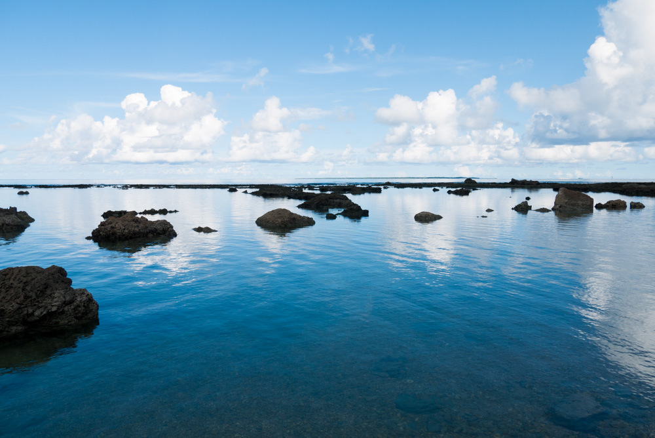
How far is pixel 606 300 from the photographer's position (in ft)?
45.8

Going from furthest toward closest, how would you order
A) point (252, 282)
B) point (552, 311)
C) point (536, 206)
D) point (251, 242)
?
point (536, 206), point (251, 242), point (252, 282), point (552, 311)

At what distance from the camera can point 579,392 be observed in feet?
26.1

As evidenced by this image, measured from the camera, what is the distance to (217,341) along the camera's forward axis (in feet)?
35.1

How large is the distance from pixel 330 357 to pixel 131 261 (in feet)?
54.9

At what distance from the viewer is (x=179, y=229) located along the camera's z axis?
36.2 meters

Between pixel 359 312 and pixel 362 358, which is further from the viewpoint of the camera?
pixel 359 312

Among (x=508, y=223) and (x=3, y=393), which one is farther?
(x=508, y=223)

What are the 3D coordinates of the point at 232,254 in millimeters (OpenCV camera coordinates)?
(-6127, 2253, 23734)

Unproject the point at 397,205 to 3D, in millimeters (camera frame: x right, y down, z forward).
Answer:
(12175, -2344, 64438)

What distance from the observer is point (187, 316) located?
1278 cm

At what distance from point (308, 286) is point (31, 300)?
382 inches

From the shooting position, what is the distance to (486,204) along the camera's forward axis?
215 ft

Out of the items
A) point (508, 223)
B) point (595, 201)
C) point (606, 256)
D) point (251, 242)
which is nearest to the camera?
point (606, 256)

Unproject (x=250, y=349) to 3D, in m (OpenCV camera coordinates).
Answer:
(-2.13, 3.60, 10.22)

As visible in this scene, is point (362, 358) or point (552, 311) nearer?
point (362, 358)

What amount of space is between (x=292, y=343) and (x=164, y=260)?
1433cm

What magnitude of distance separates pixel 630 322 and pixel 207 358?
512 inches

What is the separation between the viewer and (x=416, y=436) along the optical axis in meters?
6.67

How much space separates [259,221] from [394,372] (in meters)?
31.0

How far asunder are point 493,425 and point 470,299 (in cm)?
779

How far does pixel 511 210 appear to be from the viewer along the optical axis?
53.0 metres

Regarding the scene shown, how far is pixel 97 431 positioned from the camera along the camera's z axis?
6.87m
